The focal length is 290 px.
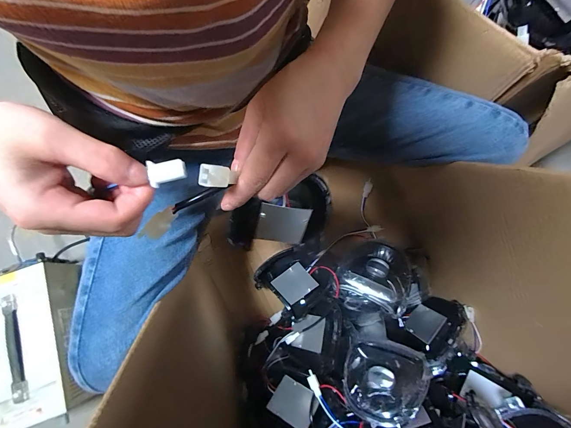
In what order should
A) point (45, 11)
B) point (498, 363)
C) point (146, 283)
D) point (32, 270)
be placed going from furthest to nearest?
1. point (32, 270)
2. point (498, 363)
3. point (146, 283)
4. point (45, 11)

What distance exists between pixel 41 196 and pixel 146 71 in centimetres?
12.6

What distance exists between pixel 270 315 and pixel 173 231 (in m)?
0.331

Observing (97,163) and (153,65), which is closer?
(97,163)

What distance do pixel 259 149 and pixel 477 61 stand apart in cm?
32.7

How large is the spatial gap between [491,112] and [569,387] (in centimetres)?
38.1

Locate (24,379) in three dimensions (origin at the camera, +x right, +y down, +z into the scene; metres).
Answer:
(-0.495, 0.314, 0.551)

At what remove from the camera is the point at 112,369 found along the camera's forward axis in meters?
0.301

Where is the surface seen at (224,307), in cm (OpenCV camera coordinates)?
(-11.3, 17.4, 53.4)

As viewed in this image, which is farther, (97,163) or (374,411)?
(374,411)

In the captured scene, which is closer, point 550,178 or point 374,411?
point 550,178

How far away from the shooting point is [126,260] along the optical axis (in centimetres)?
33.1

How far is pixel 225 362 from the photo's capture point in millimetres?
482

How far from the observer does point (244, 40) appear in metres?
0.211

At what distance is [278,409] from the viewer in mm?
455

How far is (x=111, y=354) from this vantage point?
0.298 m

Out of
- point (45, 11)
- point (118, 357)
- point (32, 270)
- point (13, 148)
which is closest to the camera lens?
point (13, 148)

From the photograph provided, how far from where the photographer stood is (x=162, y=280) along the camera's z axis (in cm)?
34.8

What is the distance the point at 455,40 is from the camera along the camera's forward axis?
1.122 feet

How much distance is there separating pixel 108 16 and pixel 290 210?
0.793 feet

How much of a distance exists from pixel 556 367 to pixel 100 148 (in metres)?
0.593

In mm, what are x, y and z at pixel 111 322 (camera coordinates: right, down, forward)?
(-183, 115, 305)

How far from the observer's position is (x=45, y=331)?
0.574 metres
